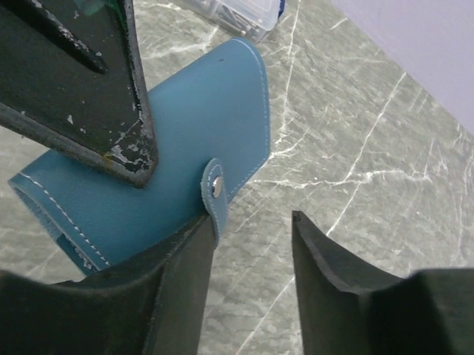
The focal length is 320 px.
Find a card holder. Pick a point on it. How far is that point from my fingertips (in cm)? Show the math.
Where the fingertips would meet: pixel (251, 216), depth ≈ 14.9 cm
Card holder: pixel (106, 218), depth ≈ 9.6 cm
Forward = object depth - fingertip depth = 9.6 - 14.9 = -5.3 cm
Right of the fingertips ≈ -4.2 cm
Down from the fingertips ≈ -0.6 cm
Total distance = √(forward² + right² + down²) = √((-5.3)² + (-4.2)² + (-0.6)²) = 6.8 cm
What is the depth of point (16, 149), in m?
0.232
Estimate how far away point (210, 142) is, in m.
0.125
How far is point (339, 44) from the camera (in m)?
0.506
